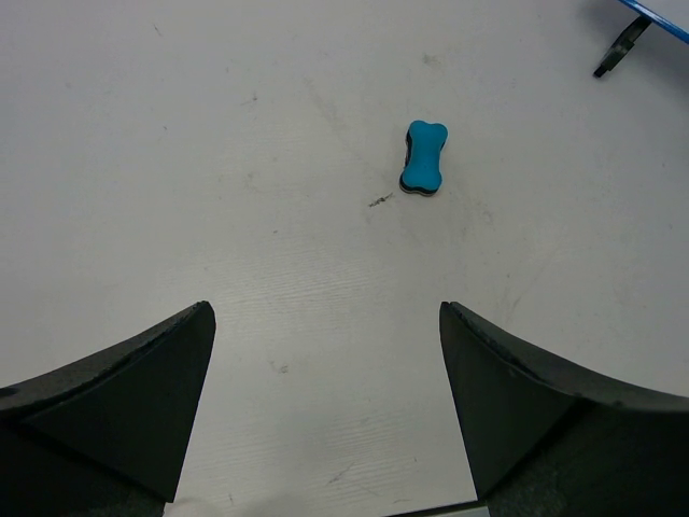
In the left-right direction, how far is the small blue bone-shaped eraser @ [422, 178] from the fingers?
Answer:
About 7.8 cm right.
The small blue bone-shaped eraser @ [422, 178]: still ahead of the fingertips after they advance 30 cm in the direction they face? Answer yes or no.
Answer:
No
